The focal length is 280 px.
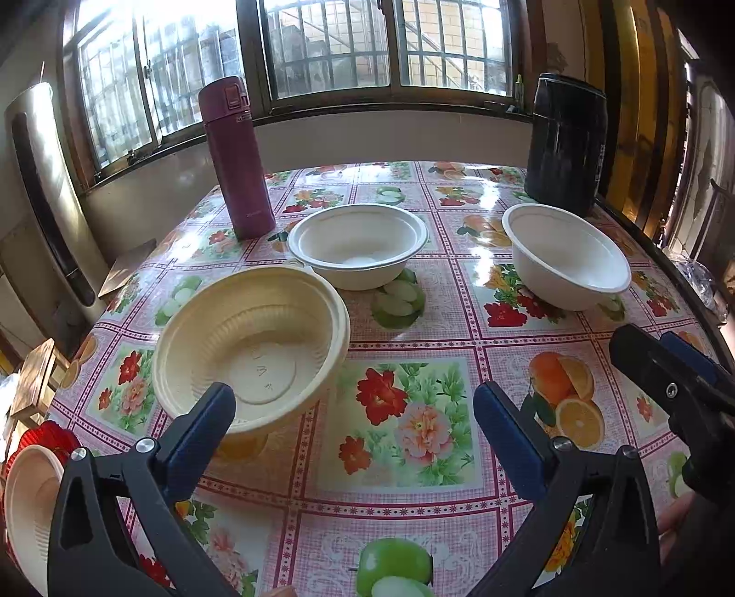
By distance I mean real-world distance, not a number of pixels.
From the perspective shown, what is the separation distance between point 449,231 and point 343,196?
0.649 feet

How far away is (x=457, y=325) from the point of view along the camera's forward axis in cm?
22.2

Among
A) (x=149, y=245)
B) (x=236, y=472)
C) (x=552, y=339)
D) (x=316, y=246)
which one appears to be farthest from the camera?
(x=149, y=245)

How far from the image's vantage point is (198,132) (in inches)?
43.19

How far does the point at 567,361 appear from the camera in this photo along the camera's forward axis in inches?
7.07

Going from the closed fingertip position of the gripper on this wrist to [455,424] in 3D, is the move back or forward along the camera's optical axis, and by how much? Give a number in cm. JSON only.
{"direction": "forward", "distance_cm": 3.1}

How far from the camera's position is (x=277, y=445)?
6.41 inches

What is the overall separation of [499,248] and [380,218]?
0.483ft

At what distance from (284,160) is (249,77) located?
48.6cm

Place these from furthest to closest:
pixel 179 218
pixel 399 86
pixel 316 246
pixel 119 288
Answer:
pixel 179 218, pixel 399 86, pixel 119 288, pixel 316 246

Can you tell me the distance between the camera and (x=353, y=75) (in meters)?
1.05

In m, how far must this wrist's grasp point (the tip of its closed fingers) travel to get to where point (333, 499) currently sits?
0.08

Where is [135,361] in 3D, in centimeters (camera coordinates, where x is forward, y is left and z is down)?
(22.2, 22.1, 6.1)

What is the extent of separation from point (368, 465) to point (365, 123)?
1.19 metres

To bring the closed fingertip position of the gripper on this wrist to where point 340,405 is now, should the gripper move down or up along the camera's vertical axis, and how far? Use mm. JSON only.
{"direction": "down", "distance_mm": 35}

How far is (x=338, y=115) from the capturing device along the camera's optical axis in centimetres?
98.7

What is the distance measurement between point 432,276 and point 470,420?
150 mm

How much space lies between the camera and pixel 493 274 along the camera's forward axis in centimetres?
26.6

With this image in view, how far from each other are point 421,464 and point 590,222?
0.49 meters

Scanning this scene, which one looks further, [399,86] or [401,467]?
[399,86]

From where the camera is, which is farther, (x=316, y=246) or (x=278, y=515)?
(x=316, y=246)

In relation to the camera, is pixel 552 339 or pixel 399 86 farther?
pixel 399 86

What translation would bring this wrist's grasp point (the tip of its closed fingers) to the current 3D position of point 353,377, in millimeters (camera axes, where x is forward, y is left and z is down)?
(67, 0, 19)

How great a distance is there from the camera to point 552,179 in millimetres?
361

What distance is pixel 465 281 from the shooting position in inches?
10.30

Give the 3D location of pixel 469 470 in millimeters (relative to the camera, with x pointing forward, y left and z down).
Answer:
(137, -70, 101)

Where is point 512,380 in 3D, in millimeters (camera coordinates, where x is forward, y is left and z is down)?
(178, -117, 57)
